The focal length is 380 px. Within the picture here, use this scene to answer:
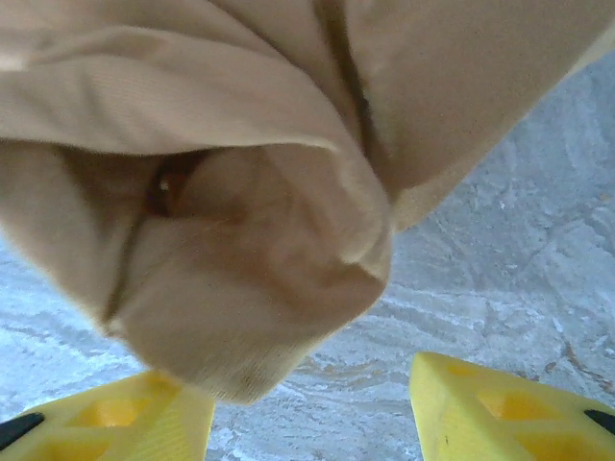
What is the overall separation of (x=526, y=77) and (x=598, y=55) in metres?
0.024

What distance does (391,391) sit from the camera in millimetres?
135

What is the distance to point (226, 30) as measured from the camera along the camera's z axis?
7.2 centimetres

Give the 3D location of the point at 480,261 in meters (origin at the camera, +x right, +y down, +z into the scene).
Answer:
(0.048, 0.009, 0.105)

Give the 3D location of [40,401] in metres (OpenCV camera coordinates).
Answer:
(-0.130, 0.083, 0.181)

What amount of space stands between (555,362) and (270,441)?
4.59 inches

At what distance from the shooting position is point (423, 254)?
0.107 metres

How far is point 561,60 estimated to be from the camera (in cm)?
6.5

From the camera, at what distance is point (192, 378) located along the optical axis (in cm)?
6.4

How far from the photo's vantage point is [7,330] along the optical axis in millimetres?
157

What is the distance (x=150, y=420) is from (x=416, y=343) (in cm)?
8.7

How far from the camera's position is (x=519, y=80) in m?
0.066

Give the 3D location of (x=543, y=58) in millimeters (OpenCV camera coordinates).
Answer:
(41, -30, 65)

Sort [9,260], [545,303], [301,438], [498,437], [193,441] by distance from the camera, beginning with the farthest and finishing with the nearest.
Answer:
[301,438], [9,260], [545,303], [193,441], [498,437]

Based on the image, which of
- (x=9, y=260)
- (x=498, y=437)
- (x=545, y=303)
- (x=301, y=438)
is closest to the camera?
(x=498, y=437)

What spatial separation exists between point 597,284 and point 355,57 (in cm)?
9.1

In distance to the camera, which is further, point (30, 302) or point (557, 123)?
point (30, 302)

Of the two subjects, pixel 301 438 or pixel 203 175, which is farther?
pixel 301 438

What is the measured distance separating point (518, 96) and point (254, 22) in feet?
0.166

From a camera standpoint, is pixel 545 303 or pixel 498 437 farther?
pixel 545 303

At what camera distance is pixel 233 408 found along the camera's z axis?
157 mm

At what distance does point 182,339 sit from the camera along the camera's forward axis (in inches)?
2.55
